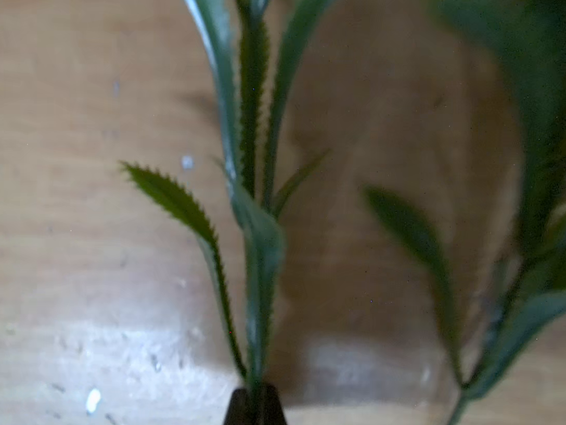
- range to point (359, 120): 80 mm
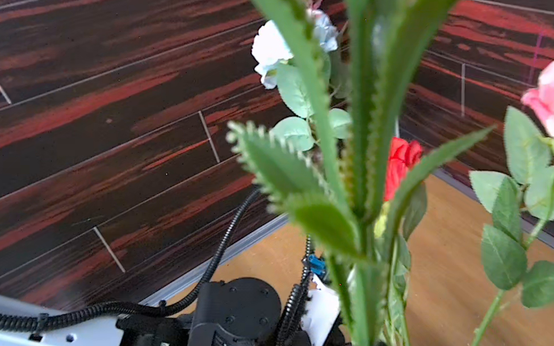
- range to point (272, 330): 336 mm
